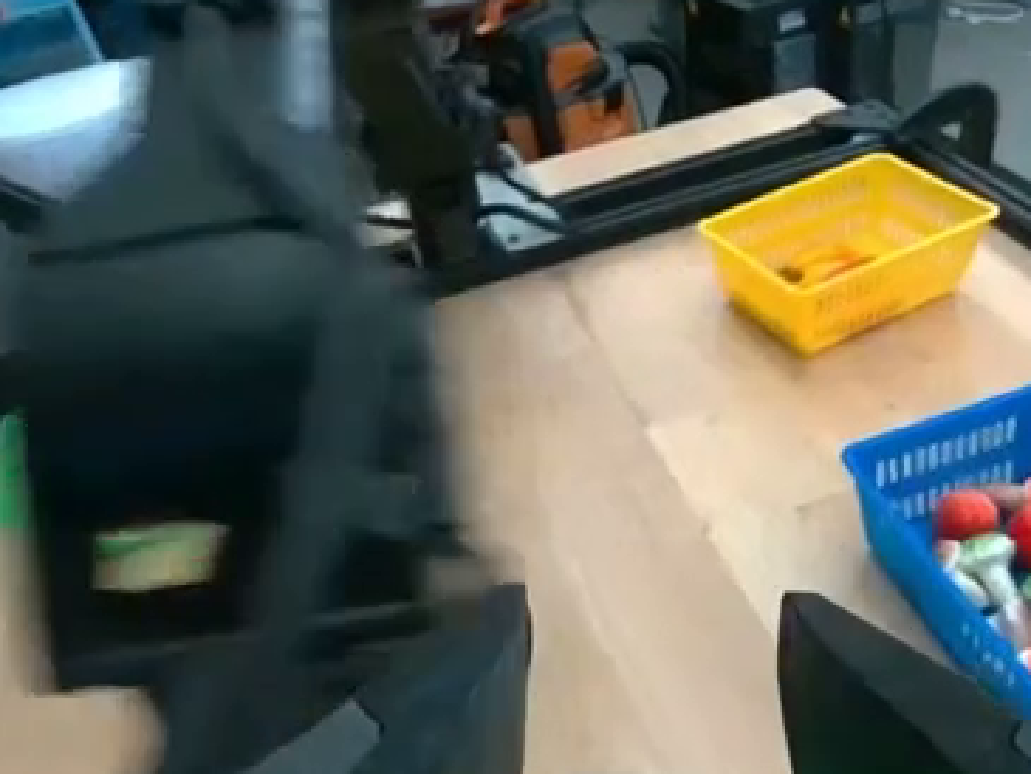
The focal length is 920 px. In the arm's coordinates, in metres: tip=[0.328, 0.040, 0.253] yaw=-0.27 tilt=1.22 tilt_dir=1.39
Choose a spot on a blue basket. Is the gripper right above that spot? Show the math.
Blue basket: pixel (1018, 433)
Where the gripper would land: below the image
Gap right in the image ≈ 0.154 m
Gap up in the image ≈ 0.273 m
Image right, in the arm's axes = (cos(yaw), sin(yaw)) = (cos(-0.27), sin(-0.27)) = (0.964, -0.267)
Image up, in the arm's axes = (-sin(yaw), cos(yaw)) = (0.267, 0.964)
Move = gap right × image right + gap up × image up = 0.154 × (0.964, -0.267) + 0.273 × (0.267, 0.964) = (0.221, 0.222) m
Target = tip + move = (0.328, 0.040) + (0.221, 0.222) = (0.549, 0.262) m
Distance to move = √(0.221² + 0.222²) = 0.313 m
Lined up (within 0.02 m)? 0.313 ≥ 0.02, so no
